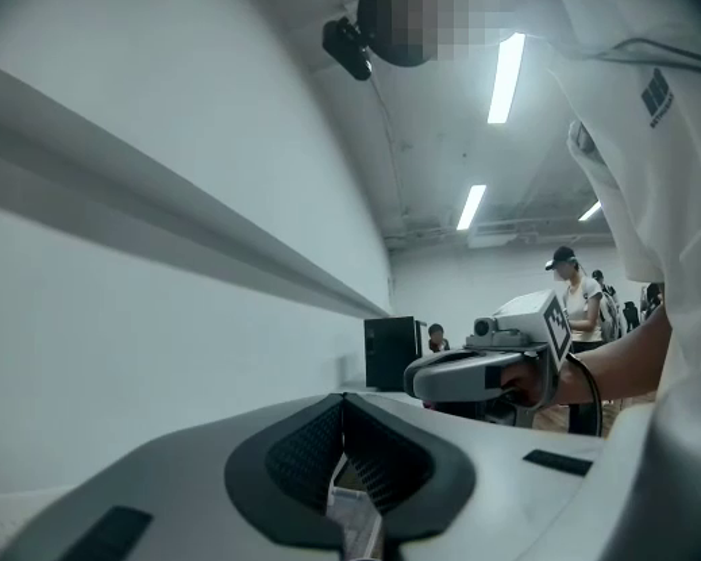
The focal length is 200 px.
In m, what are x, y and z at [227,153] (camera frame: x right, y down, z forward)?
(-0.333, -0.352, 0.457)

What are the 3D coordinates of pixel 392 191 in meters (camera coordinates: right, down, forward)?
(0.617, -1.313, 2.850)

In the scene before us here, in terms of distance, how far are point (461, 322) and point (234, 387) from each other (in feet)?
13.79

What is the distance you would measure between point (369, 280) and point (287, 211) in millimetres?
1370

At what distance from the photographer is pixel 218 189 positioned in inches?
16.78

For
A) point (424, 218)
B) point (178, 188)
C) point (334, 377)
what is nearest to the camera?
point (178, 188)

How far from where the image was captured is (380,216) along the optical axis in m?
3.42

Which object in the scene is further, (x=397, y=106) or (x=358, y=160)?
(x=358, y=160)

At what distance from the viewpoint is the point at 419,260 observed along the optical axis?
435.9cm

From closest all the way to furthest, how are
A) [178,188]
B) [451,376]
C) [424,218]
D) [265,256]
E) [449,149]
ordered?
[451,376] < [178,188] < [265,256] < [449,149] < [424,218]

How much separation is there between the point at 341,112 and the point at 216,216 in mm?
1899

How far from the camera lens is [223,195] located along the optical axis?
17.48 inches

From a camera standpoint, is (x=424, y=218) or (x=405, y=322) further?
(x=424, y=218)

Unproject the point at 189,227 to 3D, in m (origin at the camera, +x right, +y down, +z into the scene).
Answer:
(-0.447, -0.152, 0.472)

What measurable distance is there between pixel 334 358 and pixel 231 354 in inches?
33.73

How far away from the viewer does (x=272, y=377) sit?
28.12 inches

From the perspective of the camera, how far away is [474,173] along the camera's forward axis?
2.56 m

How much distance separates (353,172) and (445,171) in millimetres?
1438

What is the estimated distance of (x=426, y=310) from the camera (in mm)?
4021

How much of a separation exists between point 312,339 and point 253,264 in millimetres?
555

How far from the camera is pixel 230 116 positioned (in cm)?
46.1

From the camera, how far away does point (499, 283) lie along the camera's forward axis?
3.82 meters

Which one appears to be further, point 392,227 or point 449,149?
point 392,227
